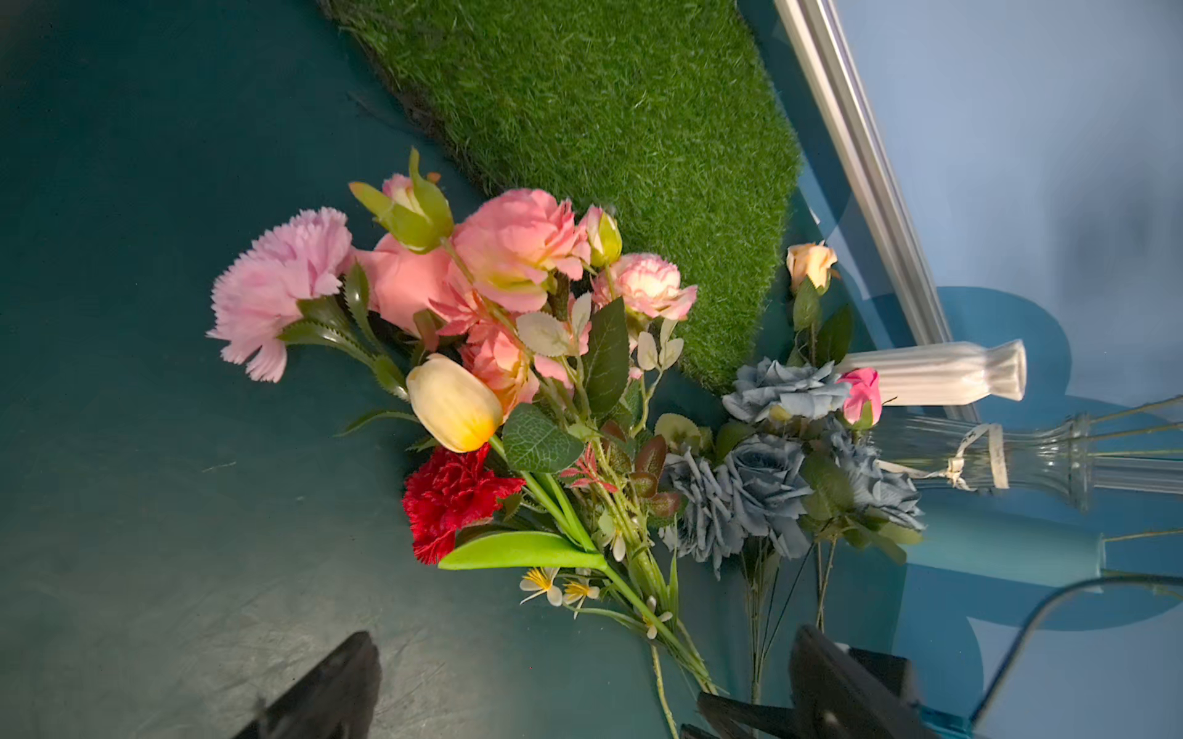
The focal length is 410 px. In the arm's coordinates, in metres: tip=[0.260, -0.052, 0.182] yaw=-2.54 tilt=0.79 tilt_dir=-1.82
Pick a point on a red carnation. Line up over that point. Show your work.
Red carnation: at (453, 496)
Going straight down, the gripper lands at: (422, 517)
Gap right in the image ≈ 0.011 m
Gap up in the image ≈ 0.009 m
Image right, in the arm's axes = (cos(yaw), sin(yaw)) = (cos(-2.54), sin(-2.54)) = (-0.824, -0.566)
Image up, in the arm's axes = (-sin(yaw), cos(yaw)) = (0.566, -0.824)
Move = gap right · image right + gap up · image up = 0.011 · (-0.824, -0.566) + 0.009 · (0.566, -0.824) = (-0.004, -0.014) m
Target = tip + move = (0.260, -0.052) + (-0.004, -0.014) = (0.256, -0.066) m
Distance to move = √((-0.004)² + (-0.014)²) = 0.015 m
Lined up before the move (within 0.02 m)? 0.015 < 0.02, so yes
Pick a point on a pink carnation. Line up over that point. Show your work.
Pink carnation: at (293, 263)
Going straight down, the gripper lands at: (422, 517)
Gap right in the image ≈ -0.052 m
Gap up in the image ≈ 0.100 m
Image right, in the arm's axes = (cos(yaw), sin(yaw)) = (cos(-2.54), sin(-2.54)) = (-0.824, -0.566)
Image up, in the arm's axes = (-sin(yaw), cos(yaw)) = (0.566, -0.824)
Move = gap right · image right + gap up · image up = -0.052 · (-0.824, -0.566) + 0.100 · (0.566, -0.824) = (0.099, -0.053) m
Target = tip + move = (0.260, -0.052) + (0.099, -0.053) = (0.359, -0.105) m
Distance to move = √(0.099² + (-0.053)²) = 0.112 m
Lined up before the move (within 0.02 m)? 0.112 ≥ 0.02, so no
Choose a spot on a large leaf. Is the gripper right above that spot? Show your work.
Large leaf: at (540, 448)
Going straight down, the gripper lands at: (422, 517)
Gap right in the image ≈ 0.034 m
Gap up in the image ≈ 0.031 m
Image right, in the arm's axes = (cos(yaw), sin(yaw)) = (cos(-2.54), sin(-2.54)) = (-0.824, -0.566)
Image up, in the arm's axes = (-sin(yaw), cos(yaw)) = (0.566, -0.824)
Move = gap right · image right + gap up · image up = 0.034 · (-0.824, -0.566) + 0.031 · (0.566, -0.824) = (-0.010, -0.045) m
Target = tip + move = (0.260, -0.052) + (-0.010, -0.045) = (0.250, -0.097) m
Distance to move = √((-0.010)² + (-0.045)²) = 0.046 m
Lined up (within 0.02 m)? 0.046 ≥ 0.02, so no
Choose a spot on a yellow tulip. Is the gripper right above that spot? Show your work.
Yellow tulip: at (453, 401)
Going straight down, the gripper lands at: (422, 517)
Gap right in the image ≈ 0.004 m
Gap up in the image ≈ 0.050 m
Image right, in the arm's axes = (cos(yaw), sin(yaw)) = (cos(-2.54), sin(-2.54)) = (-0.824, -0.566)
Image up, in the arm's axes = (-sin(yaw), cos(yaw)) = (0.566, -0.824)
Move = gap right · image right + gap up · image up = 0.004 · (-0.824, -0.566) + 0.050 · (0.566, -0.824) = (0.025, -0.043) m
Target = tip + move = (0.260, -0.052) + (0.025, -0.043) = (0.285, -0.095) m
Distance to move = √(0.025² + (-0.043)²) = 0.050 m
Lined up (within 0.02 m)? 0.050 ≥ 0.02, so no
